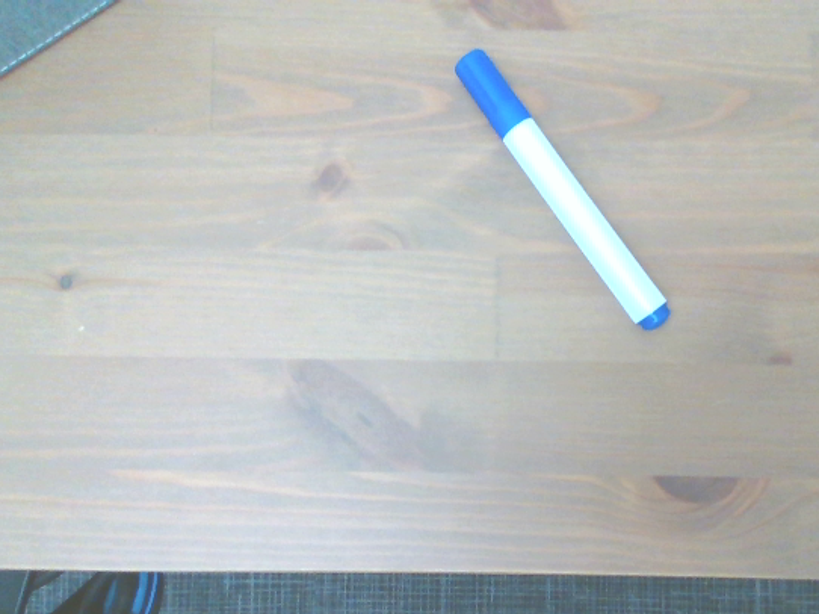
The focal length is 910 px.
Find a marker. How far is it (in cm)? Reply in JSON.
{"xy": [564, 189], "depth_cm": 36.2}
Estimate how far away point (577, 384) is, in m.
0.375
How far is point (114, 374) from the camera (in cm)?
37.5
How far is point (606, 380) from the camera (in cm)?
37.5
